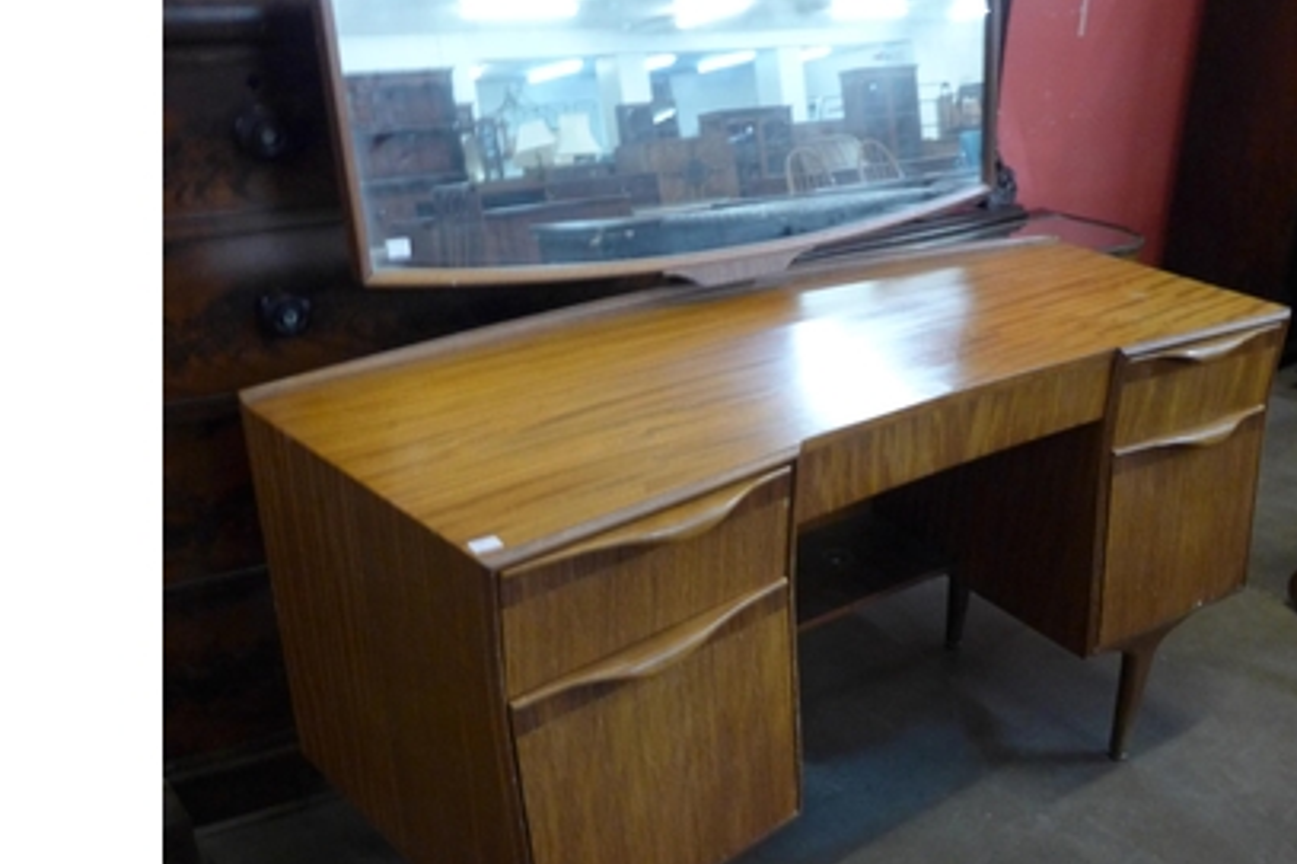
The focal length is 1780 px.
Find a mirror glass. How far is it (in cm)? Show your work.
Pixel: (638, 30)
Endpoints: (320, 4), (989, 55)
Span in pixels = sqrt((989 - 320)^2 + (55 - 4)^2) = 671 px
Actual span ≈ 101.6 cm
Depth = focal length * actual span / span in pixels = 1780 * 101.6 / 671 = 269.5 cm
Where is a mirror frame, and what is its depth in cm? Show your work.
Pixel: (616, 266)
Endpoints: (317, 11), (992, 125)
Span in pixels = sqrt((992 - 317)^2 + (125 - 11)^2) = 685 px
Actual span ≈ 110.5 cm
Depth = focal length * actual span / span in pixels = 1780 * 110.5 / 685 = 287.1 cm
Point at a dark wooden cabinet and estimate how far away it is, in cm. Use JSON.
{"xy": [246, 326], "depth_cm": 262.9}
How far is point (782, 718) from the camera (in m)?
2.451
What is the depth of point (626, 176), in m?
2.741
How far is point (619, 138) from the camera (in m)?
2.717
